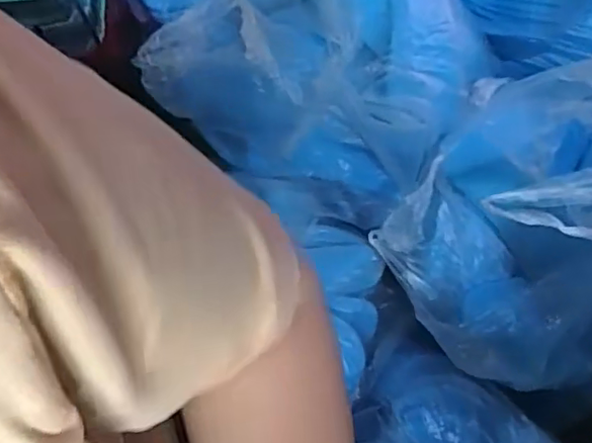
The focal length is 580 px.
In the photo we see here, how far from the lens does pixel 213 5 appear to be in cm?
71.4

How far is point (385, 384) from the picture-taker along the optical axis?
636 mm

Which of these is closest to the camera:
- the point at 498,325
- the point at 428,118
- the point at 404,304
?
the point at 498,325

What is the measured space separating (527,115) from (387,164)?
0.566 ft

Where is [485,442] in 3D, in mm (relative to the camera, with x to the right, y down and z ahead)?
(201, 235, 595)

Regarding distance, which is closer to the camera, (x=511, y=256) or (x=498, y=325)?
(x=498, y=325)

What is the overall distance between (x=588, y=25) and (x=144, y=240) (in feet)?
2.572

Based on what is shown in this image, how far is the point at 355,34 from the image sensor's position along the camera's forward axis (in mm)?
661

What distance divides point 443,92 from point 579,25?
0.292 m

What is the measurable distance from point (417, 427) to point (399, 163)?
0.290 m

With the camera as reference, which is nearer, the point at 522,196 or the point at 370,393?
the point at 522,196

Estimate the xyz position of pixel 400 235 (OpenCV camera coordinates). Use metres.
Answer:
(0.104, 0.014, 0.569)

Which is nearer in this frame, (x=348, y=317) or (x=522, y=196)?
(x=522, y=196)

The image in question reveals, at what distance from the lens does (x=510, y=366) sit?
569mm

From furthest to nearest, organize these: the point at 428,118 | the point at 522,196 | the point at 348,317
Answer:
the point at 348,317
the point at 428,118
the point at 522,196

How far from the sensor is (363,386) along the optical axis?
2.138 ft

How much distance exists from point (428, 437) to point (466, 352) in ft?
0.333

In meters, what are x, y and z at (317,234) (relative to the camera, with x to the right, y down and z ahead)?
(0.027, 0.016, 0.707)

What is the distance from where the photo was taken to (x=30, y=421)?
14.1cm

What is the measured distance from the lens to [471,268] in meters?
0.621

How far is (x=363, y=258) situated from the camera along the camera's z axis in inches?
27.36

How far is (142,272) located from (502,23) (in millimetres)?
695

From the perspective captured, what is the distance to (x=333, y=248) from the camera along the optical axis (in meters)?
0.700
